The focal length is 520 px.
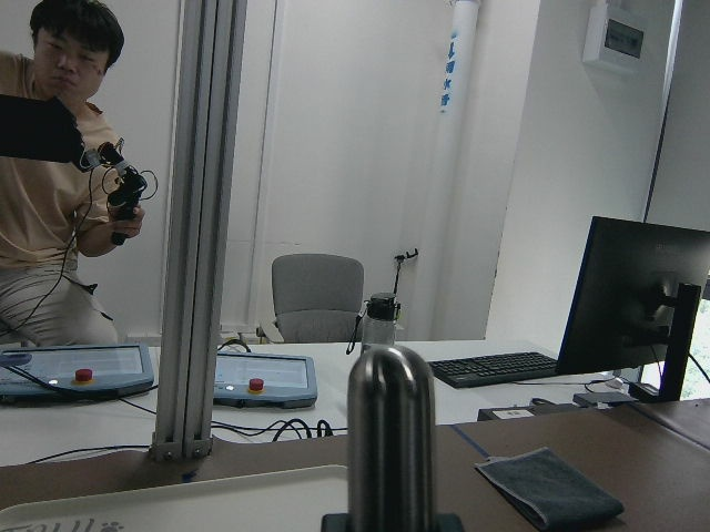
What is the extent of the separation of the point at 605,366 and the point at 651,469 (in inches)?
14.57

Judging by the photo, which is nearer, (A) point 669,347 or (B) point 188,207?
(B) point 188,207

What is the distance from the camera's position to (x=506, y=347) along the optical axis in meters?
1.644

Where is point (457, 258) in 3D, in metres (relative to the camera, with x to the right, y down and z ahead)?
(0.511, -0.051, 2.586)

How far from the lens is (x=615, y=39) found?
7.608ft

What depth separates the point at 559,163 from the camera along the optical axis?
7.878ft

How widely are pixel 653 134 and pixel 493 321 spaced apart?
1.298 meters

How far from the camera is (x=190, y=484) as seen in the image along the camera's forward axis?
21.63 inches

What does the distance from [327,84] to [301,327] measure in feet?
4.071

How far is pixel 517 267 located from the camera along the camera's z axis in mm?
2422

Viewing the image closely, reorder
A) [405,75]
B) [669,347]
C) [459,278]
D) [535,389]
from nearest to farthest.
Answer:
[669,347] < [535,389] < [459,278] < [405,75]

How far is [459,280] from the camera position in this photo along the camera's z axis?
2.575 metres

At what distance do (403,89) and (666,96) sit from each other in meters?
1.331

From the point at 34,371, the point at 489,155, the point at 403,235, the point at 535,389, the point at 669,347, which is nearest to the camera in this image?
the point at 34,371

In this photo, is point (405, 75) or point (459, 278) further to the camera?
point (405, 75)

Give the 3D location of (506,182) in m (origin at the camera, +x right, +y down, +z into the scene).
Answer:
(0.678, -0.390, 2.322)

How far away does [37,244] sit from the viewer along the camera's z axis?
151.3 centimetres

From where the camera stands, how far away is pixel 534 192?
2373 millimetres

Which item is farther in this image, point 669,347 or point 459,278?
point 459,278

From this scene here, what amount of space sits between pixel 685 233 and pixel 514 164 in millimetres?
1201

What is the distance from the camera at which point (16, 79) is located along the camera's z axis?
55.20 inches

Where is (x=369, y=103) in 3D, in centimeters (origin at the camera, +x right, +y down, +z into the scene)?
(7.5, -86.6, 270.1)

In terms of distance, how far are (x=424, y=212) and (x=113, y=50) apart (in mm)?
1830
